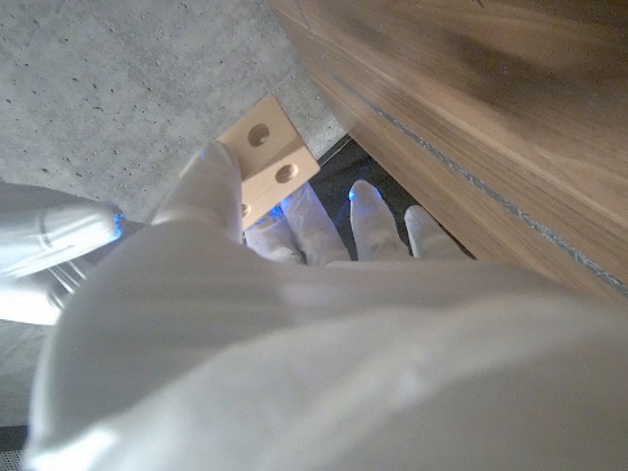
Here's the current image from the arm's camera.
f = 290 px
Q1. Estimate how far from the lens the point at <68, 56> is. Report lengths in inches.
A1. 22.8 inches.

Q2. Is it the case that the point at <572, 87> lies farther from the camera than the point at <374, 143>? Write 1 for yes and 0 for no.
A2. 0

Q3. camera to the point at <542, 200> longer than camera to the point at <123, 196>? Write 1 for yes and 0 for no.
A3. 0

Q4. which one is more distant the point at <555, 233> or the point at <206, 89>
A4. The point at <206, 89>.

